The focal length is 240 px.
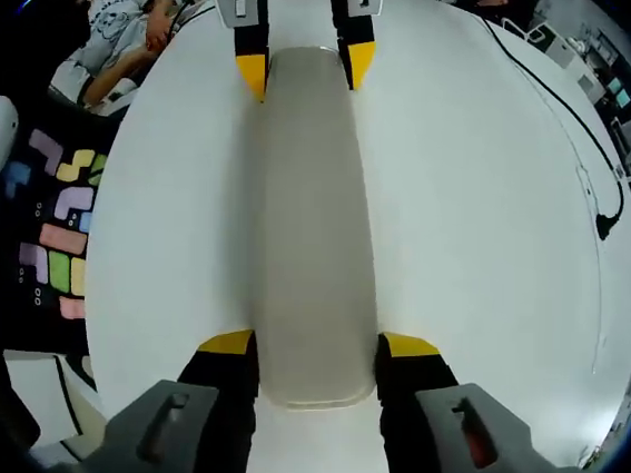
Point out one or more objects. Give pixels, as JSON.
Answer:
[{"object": "black cable", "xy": [607, 225]}]

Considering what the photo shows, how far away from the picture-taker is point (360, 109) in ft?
0.52

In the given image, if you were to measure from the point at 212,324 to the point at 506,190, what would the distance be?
0.772ft

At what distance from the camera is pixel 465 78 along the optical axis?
17.5cm

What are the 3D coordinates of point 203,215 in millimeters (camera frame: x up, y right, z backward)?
(13, -72, -138)

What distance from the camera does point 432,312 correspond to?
0.404ft

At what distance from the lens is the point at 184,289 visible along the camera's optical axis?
12.7 cm

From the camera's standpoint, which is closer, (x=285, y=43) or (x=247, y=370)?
(x=247, y=370)

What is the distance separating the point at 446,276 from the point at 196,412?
143 millimetres

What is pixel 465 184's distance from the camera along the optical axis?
143mm

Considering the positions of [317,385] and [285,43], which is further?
[285,43]

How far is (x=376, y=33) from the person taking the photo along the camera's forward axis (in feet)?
0.63

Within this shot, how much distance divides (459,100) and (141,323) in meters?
0.32

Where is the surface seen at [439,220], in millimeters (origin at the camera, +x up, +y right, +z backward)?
(10, 79, -136)

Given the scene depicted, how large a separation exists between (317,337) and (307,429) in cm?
7.7

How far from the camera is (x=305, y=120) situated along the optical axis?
11.5cm

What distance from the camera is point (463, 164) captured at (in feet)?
0.48

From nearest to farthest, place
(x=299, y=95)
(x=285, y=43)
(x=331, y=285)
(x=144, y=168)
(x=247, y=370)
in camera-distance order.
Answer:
1. (x=247, y=370)
2. (x=331, y=285)
3. (x=299, y=95)
4. (x=144, y=168)
5. (x=285, y=43)
